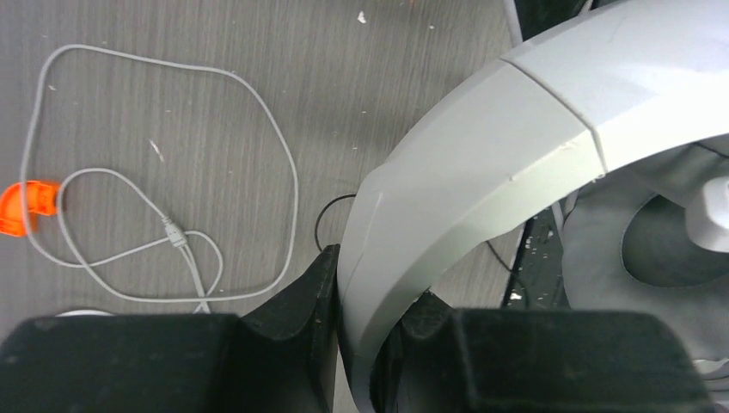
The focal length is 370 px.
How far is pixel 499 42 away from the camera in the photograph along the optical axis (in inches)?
12.88

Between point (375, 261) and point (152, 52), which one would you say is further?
point (152, 52)

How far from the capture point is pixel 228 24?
1.136 ft

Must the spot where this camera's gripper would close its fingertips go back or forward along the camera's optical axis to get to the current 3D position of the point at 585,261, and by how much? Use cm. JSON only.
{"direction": "forward", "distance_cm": 2.0}

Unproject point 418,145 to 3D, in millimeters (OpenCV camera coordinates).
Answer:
(13, -15, 87)

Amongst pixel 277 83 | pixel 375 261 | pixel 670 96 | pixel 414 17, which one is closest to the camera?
pixel 670 96

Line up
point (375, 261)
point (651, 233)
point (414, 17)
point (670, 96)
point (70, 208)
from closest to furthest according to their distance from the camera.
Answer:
point (670, 96), point (375, 261), point (651, 233), point (414, 17), point (70, 208)

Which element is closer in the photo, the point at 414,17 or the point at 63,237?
the point at 414,17

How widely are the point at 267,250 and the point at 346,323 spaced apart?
306 mm

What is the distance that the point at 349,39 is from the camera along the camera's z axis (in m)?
0.339

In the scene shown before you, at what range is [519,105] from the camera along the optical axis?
72 millimetres

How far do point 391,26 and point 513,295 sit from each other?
28.2 cm

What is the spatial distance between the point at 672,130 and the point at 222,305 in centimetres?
41.5

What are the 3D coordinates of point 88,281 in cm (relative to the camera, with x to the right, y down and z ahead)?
(-31.1, 8.2, 41.3)

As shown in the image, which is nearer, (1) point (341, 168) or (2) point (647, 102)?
(2) point (647, 102)

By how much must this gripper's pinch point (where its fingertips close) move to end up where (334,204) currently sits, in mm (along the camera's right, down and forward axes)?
(-27, -22, 220)

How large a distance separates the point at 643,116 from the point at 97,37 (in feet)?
1.495

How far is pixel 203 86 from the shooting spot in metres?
0.359

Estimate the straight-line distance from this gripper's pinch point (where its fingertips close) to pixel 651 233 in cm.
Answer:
12.1

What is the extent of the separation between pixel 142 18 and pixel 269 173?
0.623ft

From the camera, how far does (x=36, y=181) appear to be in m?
0.383

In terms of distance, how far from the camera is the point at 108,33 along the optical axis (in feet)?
1.175

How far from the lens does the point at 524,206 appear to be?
2.62 inches

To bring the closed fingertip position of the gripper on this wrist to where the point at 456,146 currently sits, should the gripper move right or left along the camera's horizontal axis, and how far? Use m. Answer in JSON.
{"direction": "right", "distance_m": 0.022}

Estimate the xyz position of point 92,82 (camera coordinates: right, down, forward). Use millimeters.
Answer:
(-273, -127, 369)

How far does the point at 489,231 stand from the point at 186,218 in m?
0.381

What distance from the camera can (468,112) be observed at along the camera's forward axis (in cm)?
8.0
